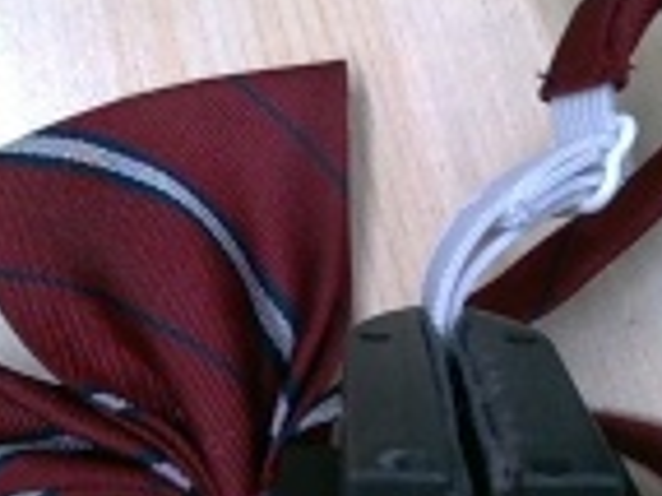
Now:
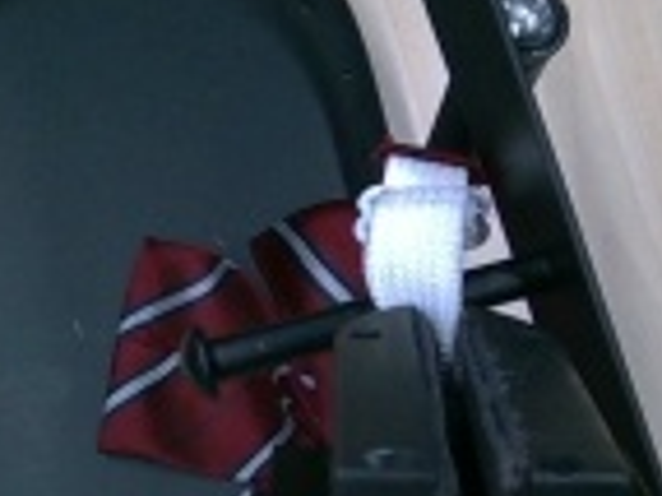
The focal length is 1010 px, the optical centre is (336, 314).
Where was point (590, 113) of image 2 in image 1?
out of view
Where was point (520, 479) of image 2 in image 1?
on the gripper
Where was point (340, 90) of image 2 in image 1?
out of view
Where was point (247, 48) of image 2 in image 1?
out of view
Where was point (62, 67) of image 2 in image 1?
out of view
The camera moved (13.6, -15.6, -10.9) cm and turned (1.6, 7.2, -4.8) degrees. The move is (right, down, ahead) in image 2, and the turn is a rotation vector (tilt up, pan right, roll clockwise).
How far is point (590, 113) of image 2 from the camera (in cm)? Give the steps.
Match in image 1: out of view, so can't triangulate
Estimated depth ≈ 32.2 cm
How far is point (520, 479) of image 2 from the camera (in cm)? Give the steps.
Match in image 1: it moves with the camera, so can't triangulate
Estimated depth ≈ 7.3 cm
